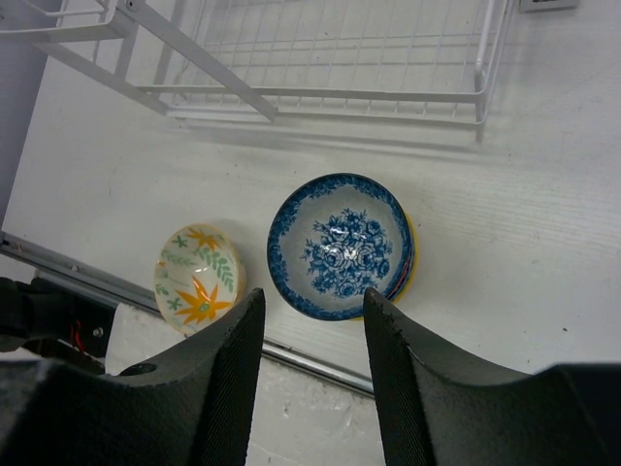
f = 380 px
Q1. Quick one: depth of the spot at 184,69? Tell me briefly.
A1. The spot at 184,69 sits 53.2 centimeters from the camera.

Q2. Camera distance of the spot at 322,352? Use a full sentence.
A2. The spot at 322,352 lies at roughly 39.7 centimeters from the camera.

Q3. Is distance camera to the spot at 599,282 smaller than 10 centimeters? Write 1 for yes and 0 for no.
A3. 0

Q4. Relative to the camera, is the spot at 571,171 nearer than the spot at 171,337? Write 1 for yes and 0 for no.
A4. 1

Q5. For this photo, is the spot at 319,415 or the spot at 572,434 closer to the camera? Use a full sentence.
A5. Weighing the spot at 319,415 against the spot at 572,434 for camera distance, the nearer is the spot at 572,434.

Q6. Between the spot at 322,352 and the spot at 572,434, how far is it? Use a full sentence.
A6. In the real scene, the spot at 572,434 and the spot at 322,352 are separated by 37.8 centimeters, point to point.

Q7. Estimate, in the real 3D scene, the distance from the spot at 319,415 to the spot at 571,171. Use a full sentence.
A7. A straight line from the spot at 319,415 to the spot at 571,171 would be 32.5 centimeters long.

